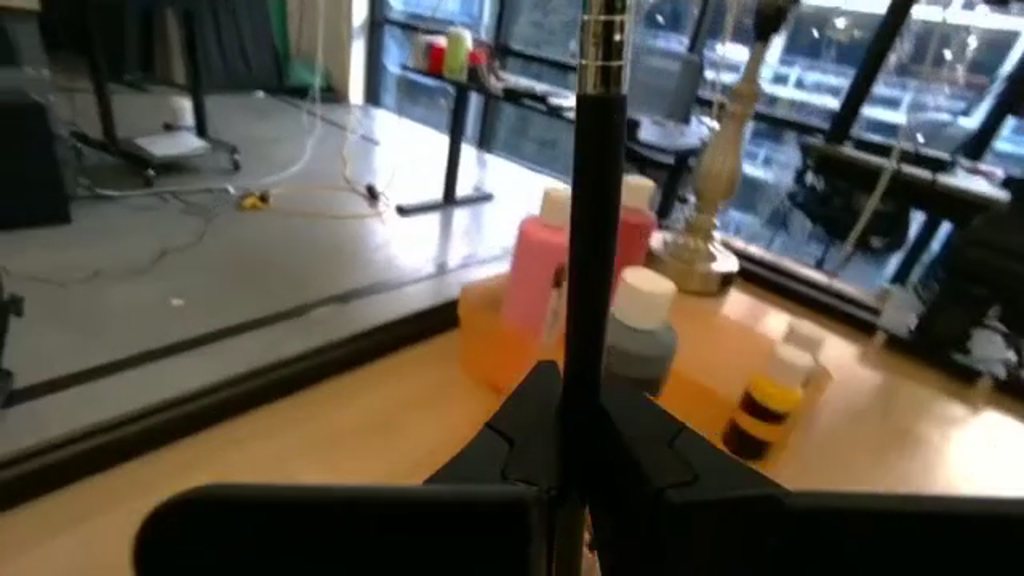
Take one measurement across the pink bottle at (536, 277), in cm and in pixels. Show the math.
Real span ≈ 10.7 cm
Opposite edges: (524, 333), (557, 188)
Span in pixels = √((557 − 524)² + (333 − 188)²) = 149 px
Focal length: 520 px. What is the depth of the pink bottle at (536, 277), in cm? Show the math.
Depth = focal length × real span / span in pixels = 520 × 10.7 / 149 = 37.3 cm
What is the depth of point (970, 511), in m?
0.035
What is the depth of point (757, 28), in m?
0.573
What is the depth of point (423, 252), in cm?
262.0
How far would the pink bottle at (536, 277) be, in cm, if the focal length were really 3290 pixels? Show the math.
Depth = focal length × real span / span in pixels = 3290 × 10.7 / 149 = 236.3 cm
